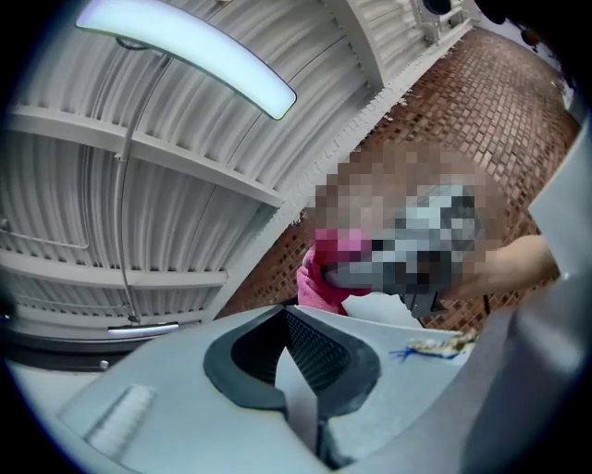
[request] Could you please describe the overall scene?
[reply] This is a round, wide-angle view of an indoor space with a pale ribbed ceiling, beams, lighting and a brick wall. A person whose upper area is pixelated appears beyond a pale surface, with something bright pink beside them. A dark, ridged gripper-like part is in the foreground.
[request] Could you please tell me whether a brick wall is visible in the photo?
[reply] Yes, a brick wall is visible.
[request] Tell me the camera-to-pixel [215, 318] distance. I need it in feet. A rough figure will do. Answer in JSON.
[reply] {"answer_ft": 6}
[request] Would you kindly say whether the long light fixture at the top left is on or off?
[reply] It is on.
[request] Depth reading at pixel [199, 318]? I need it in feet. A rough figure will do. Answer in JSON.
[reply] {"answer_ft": 7}
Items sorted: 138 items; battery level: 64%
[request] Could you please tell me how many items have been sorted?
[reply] 138 items
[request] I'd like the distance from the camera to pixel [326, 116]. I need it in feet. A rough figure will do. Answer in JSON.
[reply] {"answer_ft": 3}
